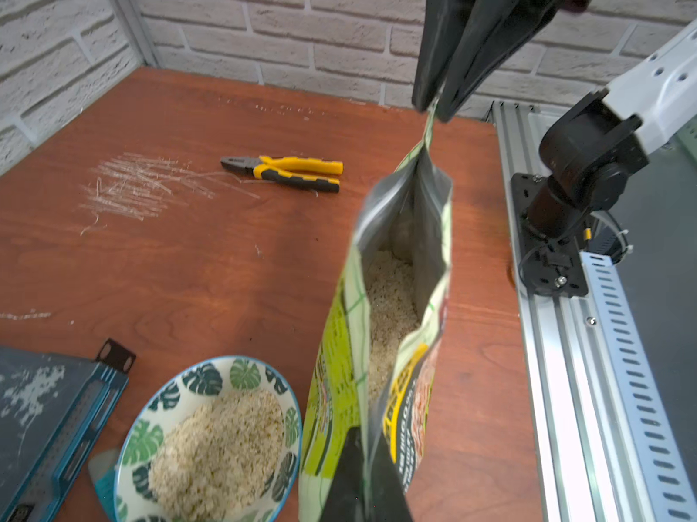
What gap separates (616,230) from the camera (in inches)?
14.04

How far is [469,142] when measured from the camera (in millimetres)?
518

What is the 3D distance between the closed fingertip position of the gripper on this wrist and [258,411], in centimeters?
19.9

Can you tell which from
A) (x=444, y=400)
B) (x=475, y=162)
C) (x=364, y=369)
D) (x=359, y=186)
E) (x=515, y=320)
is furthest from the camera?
(x=475, y=162)

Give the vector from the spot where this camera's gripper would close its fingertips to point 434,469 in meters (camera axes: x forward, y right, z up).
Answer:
(0.151, 0.068, -0.117)

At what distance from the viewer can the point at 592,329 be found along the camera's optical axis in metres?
0.316

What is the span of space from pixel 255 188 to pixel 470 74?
34.4 centimetres

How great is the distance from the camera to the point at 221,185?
44.0 centimetres

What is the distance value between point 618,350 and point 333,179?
0.397 m

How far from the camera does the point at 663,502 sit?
9.02 inches

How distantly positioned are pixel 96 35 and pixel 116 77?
63 mm

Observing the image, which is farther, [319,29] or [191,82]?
[191,82]

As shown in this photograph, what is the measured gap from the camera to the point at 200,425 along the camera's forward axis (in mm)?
248

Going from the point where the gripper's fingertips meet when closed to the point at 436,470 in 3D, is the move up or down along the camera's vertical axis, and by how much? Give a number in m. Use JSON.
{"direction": "down", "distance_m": 0.117}

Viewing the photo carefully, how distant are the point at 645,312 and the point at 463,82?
1.216 feet

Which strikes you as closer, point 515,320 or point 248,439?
point 248,439

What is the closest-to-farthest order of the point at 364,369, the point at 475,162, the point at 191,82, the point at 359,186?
the point at 364,369
the point at 359,186
the point at 475,162
the point at 191,82

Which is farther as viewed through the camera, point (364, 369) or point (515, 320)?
point (515, 320)

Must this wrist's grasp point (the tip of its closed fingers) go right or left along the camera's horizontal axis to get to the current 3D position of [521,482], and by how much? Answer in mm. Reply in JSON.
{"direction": "right", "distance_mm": 144}

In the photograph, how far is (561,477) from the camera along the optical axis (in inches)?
9.50

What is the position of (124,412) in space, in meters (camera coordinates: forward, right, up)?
(0.271, -0.198, -0.127)

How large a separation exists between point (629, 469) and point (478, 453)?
13.9cm

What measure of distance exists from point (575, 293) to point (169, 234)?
0.502 meters

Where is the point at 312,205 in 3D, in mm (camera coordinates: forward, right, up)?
(419, -50, 72)

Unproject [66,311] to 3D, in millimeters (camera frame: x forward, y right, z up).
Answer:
(328, -297, -50)

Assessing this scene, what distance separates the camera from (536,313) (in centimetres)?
32.9

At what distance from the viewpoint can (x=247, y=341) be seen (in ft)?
1.013
